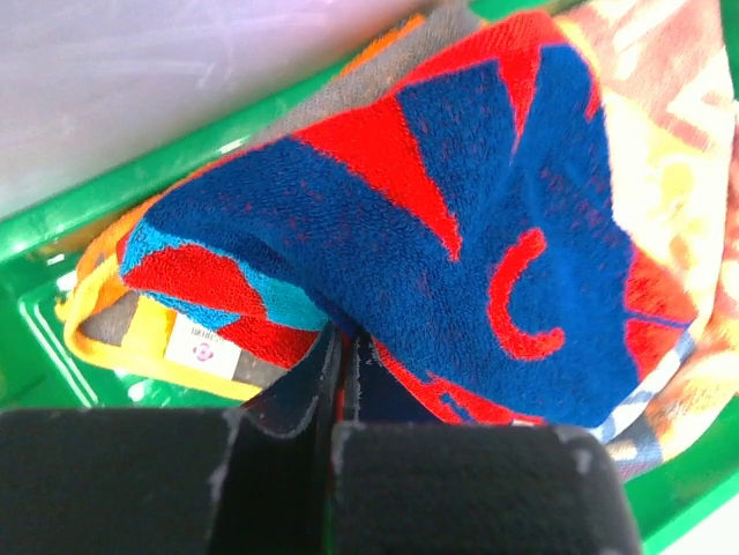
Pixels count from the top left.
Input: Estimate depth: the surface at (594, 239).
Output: 15.0cm.
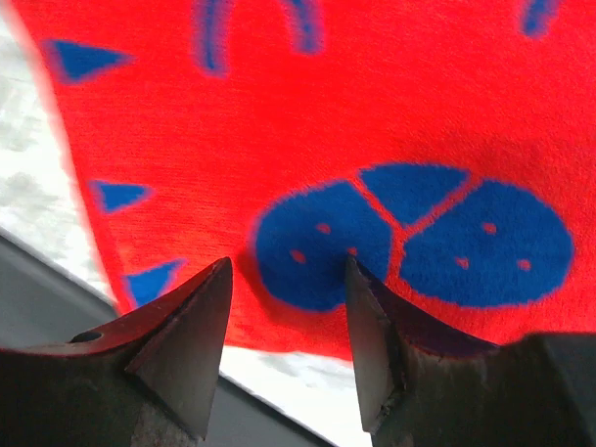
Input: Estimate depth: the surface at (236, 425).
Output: 21.6cm.
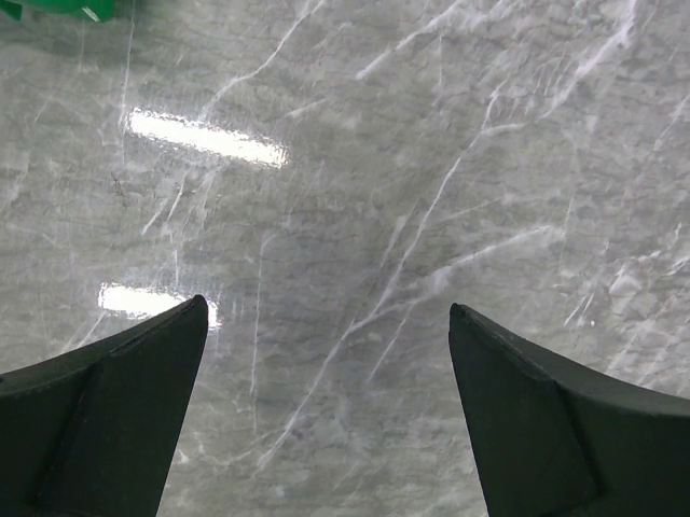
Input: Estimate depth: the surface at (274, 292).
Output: 25.1cm.
